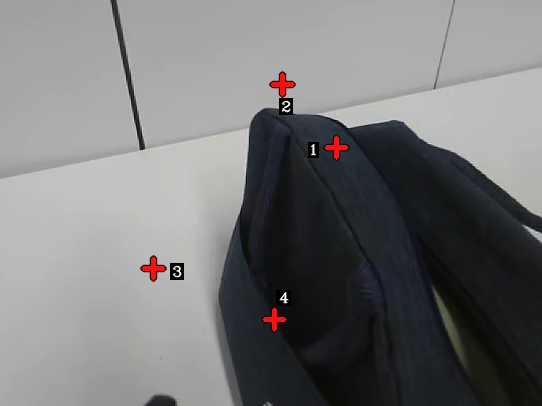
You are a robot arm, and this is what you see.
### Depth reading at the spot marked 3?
17.1 inches

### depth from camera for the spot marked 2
22.2 inches

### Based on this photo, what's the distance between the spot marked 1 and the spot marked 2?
13.2 inches

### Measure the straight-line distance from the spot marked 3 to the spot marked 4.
7.7 inches

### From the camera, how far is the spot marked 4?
10.6 inches

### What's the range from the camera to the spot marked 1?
9.8 inches

